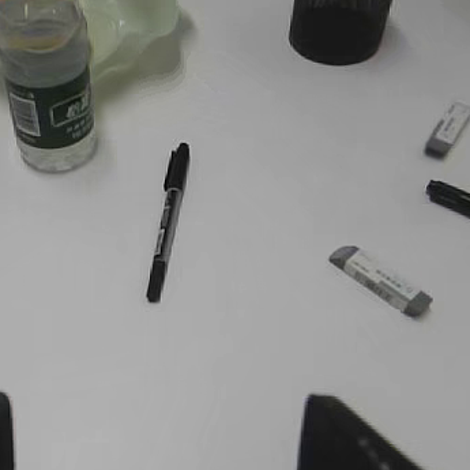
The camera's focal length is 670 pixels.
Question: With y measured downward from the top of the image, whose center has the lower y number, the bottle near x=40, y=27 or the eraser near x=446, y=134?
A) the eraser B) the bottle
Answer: B

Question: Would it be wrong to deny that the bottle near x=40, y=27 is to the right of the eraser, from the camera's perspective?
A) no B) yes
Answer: A

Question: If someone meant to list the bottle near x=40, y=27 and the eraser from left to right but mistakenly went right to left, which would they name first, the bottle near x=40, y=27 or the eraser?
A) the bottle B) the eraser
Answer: B

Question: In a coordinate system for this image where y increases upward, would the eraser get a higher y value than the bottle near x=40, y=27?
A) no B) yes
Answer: A

